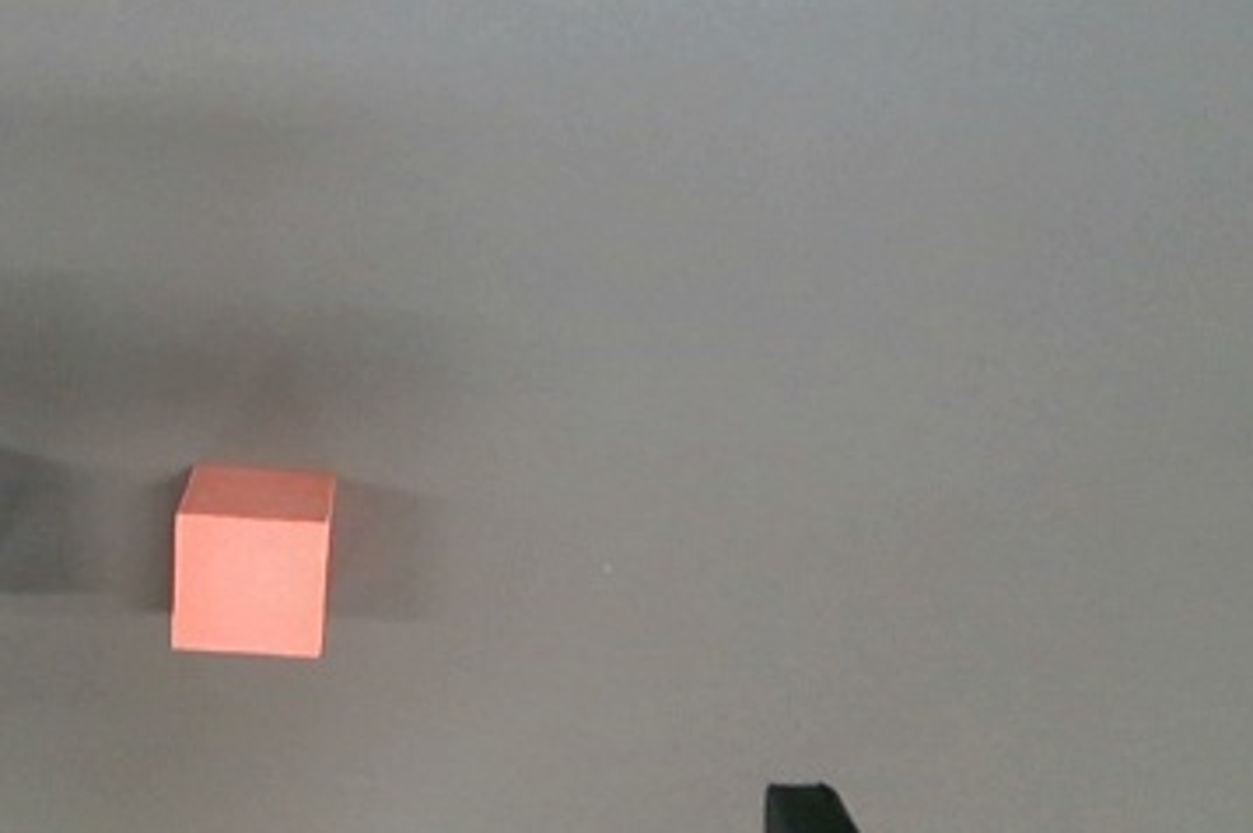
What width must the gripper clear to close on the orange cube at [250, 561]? 2.5 in
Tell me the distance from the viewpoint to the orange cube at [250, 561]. 21.7 in
